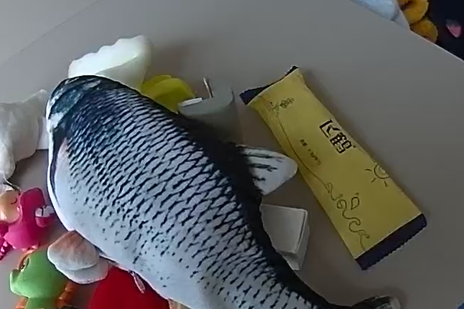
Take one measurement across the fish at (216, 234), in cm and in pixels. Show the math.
Real size ≈ 9.3 cm
Edges: (154, 289), (295, 167)
Size in pixels = √((295 − 154)² + (289 − 167)²) = 186 px
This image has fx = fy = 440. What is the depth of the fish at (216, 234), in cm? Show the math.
Distance = focal length × real size / size in pixels = 440 × 9.3 / 186 = 22.0 cm
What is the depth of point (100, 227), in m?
0.209
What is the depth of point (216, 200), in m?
0.200
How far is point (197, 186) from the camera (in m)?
0.201
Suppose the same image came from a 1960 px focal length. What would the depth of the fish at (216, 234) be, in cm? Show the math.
Distance = focal length × real size / size in pixels = 1960 × 9.3 / 186 = 98.0 cm
